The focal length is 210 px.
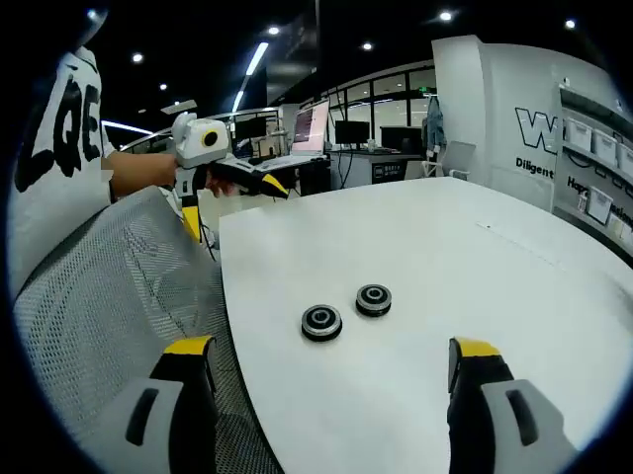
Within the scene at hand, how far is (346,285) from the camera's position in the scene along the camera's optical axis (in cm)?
28.8

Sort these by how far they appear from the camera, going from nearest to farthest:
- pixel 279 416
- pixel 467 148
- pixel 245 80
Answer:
pixel 279 416, pixel 467 148, pixel 245 80

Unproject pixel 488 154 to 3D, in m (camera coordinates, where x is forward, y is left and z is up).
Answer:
(1.662, -1.827, 0.986)

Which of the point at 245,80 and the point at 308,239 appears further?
the point at 245,80

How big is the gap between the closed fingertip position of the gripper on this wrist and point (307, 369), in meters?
0.08

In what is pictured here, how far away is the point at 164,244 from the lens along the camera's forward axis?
22.3 cm

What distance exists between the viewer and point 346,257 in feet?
1.16

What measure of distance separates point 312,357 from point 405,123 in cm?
409.3

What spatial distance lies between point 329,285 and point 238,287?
137 mm

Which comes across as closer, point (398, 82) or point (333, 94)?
point (398, 82)

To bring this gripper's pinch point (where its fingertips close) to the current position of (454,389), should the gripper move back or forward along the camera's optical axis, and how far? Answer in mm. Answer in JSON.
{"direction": "back", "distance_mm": 67}

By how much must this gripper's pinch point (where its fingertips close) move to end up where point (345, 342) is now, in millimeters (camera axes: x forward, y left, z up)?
(79, -18, -44)

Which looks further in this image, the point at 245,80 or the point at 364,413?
the point at 245,80

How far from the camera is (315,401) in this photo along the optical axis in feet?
0.48

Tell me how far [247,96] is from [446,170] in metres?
4.34

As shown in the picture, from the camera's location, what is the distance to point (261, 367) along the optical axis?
0.18 metres

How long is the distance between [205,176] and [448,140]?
266.8cm

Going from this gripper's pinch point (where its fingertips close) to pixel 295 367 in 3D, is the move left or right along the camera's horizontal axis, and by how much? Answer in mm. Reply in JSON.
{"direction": "left", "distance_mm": 33}

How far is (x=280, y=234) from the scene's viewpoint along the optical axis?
44.5cm

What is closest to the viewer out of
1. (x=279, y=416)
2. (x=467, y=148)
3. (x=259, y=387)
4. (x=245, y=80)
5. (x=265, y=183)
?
(x=279, y=416)

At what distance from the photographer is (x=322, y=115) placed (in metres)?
0.71

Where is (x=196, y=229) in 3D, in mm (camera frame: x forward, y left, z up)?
(245, 174, 17)

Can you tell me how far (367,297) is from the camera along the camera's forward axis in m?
0.24

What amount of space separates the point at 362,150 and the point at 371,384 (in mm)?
2618

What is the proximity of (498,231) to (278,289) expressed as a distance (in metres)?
0.54

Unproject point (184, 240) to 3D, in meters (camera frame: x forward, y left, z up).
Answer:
(0.279, 0.223, 0.003)

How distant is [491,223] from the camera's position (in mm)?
448
